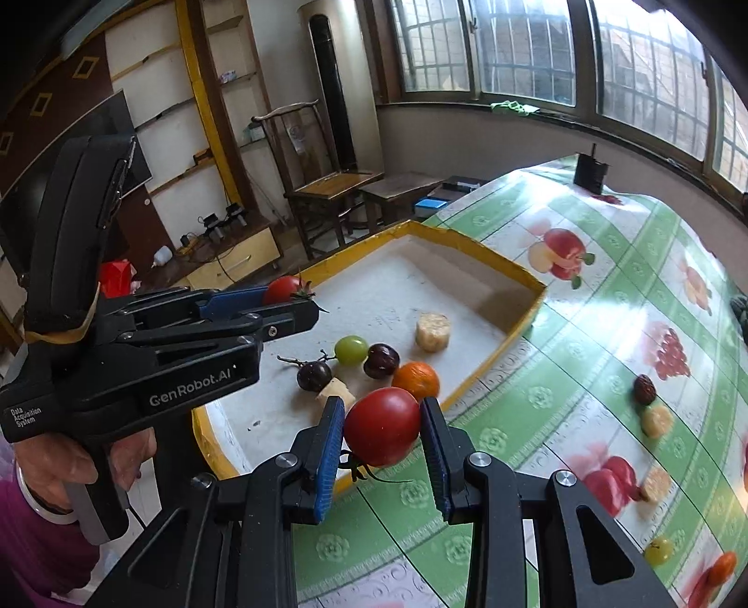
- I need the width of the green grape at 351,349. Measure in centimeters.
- 3 cm
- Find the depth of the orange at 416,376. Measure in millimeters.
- 197 mm
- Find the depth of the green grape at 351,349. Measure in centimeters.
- 23 cm
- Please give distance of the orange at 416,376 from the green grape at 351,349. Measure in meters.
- 0.06 m
